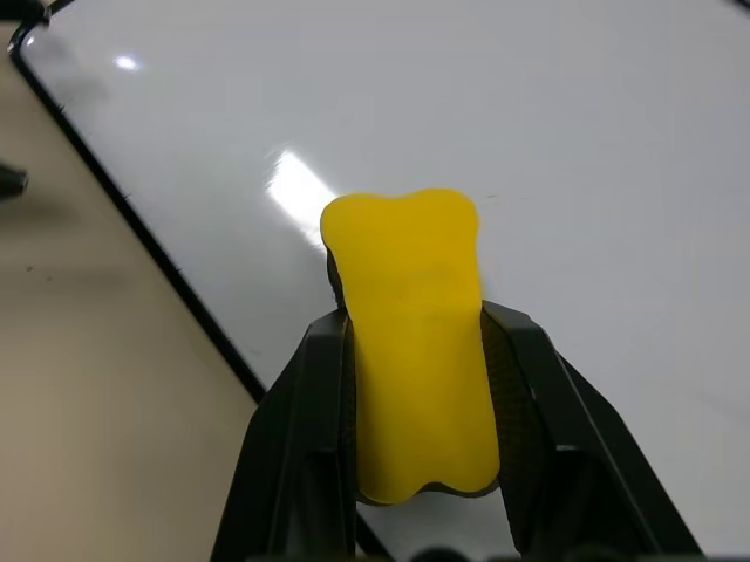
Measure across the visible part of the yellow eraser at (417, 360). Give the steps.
Physical size ≈ 6.1 cm
Opposite edges: (396, 197), (433, 482)
Size in the image = √((433 - 396)² + (482 - 197)²) = 287 px
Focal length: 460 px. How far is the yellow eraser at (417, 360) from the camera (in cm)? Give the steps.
Distance = focal length · physical size / size in the image = 460 · 6.1 / 287 = 9.8 cm
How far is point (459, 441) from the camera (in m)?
0.09
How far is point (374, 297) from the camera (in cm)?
9.6
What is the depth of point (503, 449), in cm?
8.1
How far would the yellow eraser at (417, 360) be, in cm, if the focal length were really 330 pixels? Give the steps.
Distance = focal length · physical size / size in the image = 330 · 6.1 / 287 = 7.0 cm
